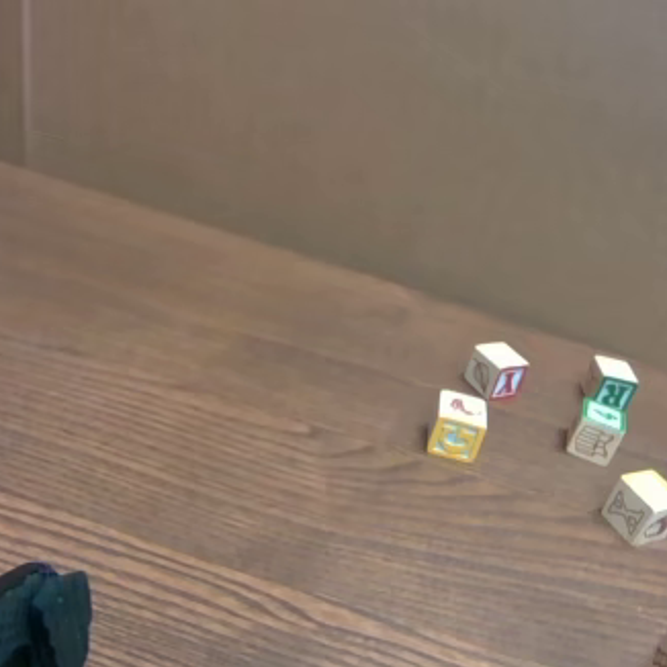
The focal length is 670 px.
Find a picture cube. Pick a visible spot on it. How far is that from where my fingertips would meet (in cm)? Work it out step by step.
Where the fingertips would meet: at (386, 604), depth ≈ 9.5 cm
Picture cube: at (498, 367), depth ≈ 47.5 cm
Forward = object depth − fingertip depth = 47.5 − 9.5 = 38.0 cm
Right of the fingertips ≈ 7.5 cm
Down from the fingertips ≈ -3.5 cm
Straight-line distance = √(forward² + right² + down²) = √(38.0² + 7.5² + (-3.5)²) = 38.9 cm
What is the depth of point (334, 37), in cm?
55.1
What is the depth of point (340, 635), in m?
0.285
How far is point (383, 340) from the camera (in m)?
0.527
